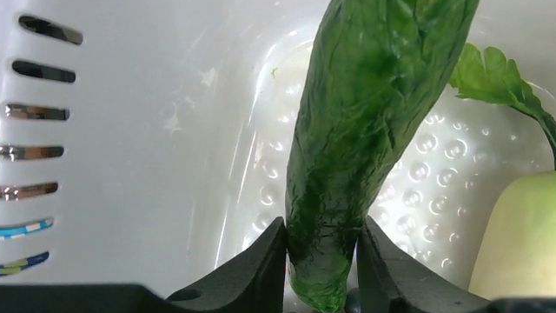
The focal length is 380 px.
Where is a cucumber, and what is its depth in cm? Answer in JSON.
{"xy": [393, 29], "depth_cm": 6.2}
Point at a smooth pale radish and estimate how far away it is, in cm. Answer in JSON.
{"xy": [554, 243], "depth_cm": 17.9}
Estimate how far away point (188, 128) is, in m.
0.193
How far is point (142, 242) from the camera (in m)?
0.188
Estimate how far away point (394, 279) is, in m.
0.085
